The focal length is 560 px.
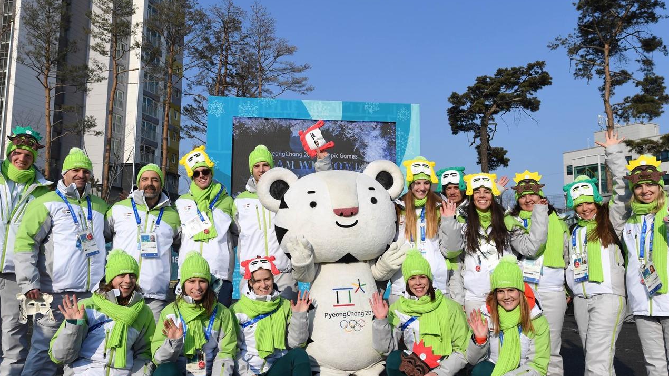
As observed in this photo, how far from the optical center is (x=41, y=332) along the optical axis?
4299 millimetres

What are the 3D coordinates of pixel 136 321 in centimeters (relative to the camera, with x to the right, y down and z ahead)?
(-139, 94, 389)

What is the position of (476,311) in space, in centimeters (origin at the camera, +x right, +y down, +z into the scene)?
(103, 90, 403)

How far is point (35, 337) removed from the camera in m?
4.31

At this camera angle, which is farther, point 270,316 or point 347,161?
point 347,161

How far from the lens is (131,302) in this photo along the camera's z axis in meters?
3.90

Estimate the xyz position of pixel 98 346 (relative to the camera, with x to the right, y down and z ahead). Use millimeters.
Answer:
(-1605, 1075, 3754)

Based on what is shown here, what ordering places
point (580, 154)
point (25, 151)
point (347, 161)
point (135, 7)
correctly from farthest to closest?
point (580, 154) → point (135, 7) → point (347, 161) → point (25, 151)

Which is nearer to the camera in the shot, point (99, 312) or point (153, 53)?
point (99, 312)

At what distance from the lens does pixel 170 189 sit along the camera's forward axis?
36.0 meters

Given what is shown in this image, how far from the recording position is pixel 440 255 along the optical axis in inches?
195

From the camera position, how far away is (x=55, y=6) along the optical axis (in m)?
20.9

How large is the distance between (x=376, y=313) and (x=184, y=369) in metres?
1.46

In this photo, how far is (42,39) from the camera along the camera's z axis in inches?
813

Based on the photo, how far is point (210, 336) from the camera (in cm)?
412

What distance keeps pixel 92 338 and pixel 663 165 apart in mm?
53568

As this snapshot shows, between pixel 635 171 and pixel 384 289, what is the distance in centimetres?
221

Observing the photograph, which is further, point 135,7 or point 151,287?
point 135,7

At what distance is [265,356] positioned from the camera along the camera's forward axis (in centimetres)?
425

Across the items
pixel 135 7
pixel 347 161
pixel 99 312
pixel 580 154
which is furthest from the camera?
pixel 580 154

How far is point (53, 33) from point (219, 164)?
13274 millimetres

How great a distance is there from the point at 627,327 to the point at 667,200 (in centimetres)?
807

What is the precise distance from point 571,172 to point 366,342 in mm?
62981
